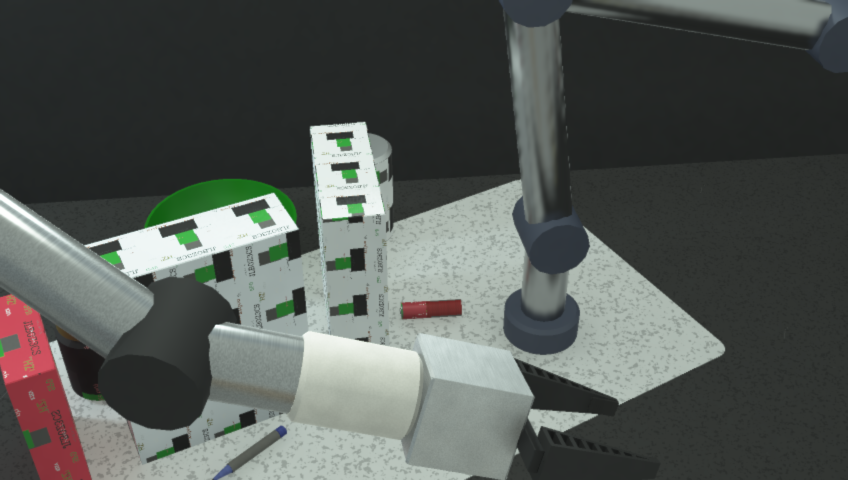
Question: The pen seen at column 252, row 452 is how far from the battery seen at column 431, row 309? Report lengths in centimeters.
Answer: roughly 25.1 cm

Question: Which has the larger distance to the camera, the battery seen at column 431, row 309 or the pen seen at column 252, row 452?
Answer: the battery

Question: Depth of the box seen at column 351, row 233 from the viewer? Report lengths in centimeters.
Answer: roughly 85.6 cm

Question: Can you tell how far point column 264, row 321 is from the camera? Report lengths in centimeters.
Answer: roughly 86.9 cm

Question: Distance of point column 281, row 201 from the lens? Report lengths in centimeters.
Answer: roughly 113.7 cm

